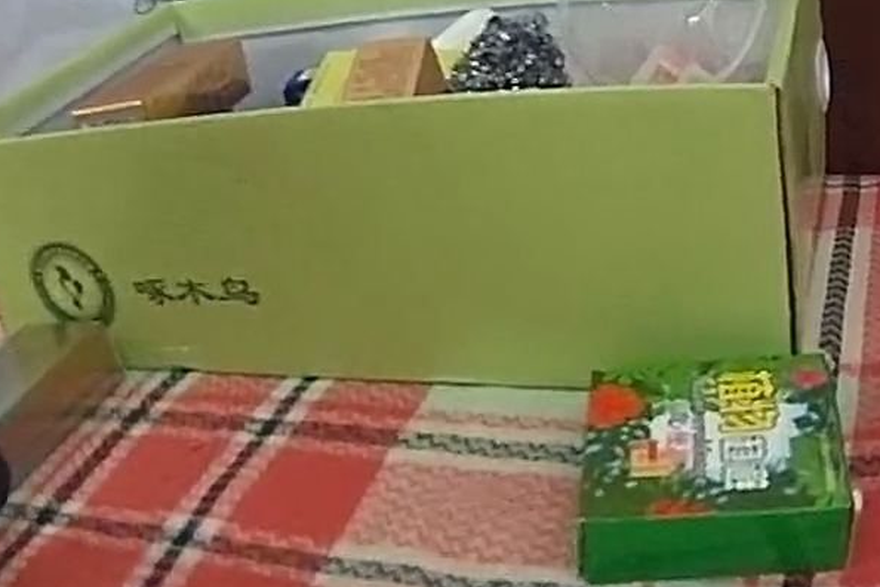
> Is the green snack packet wider than what fits between fingers that open to 1 inch?
[1] Yes
[2] No
[1] Yes
> The spot occupied by the light green box at pixel (508, 233) is where the green snack packet at pixel (705, 467) needs to end up; what move in the camera's left/right, up/down and forward/back directions gets it there?
[1] left 1.8 inches; up 2.2 inches; forward 1.5 inches
[2] right 1.8 inches; down 2.2 inches; forward 1.5 inches
[3] left 1.8 inches; down 2.2 inches; forward 1.5 inches
[4] right 1.8 inches; up 2.2 inches; forward 1.5 inches
[1] left 1.8 inches; up 2.2 inches; forward 1.5 inches
